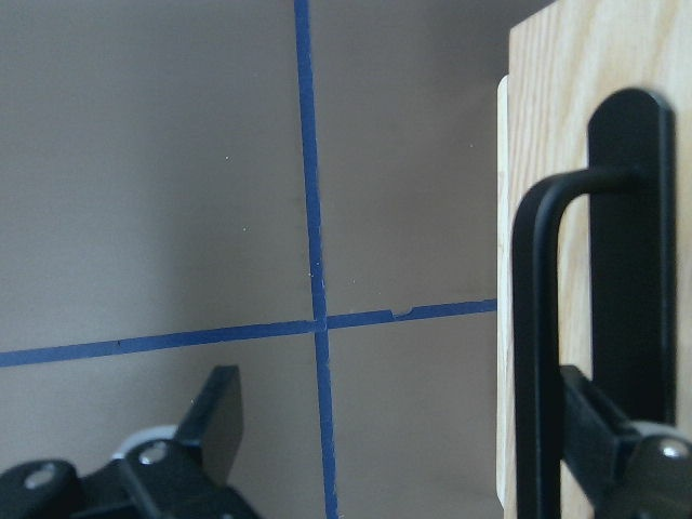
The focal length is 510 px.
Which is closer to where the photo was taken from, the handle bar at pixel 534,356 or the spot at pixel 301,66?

It looks like the handle bar at pixel 534,356 is nearer.

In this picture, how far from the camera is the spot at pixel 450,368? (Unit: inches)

Close to 15.5 inches.

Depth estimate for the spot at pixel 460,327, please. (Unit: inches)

15.4 inches, roughly.

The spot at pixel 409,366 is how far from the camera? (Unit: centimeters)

It's about 38.7 centimeters away.

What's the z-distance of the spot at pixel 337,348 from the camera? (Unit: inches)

Somewhere near 14.7 inches.

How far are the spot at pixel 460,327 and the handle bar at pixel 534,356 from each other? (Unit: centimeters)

Somewhere around 25.7 centimeters.

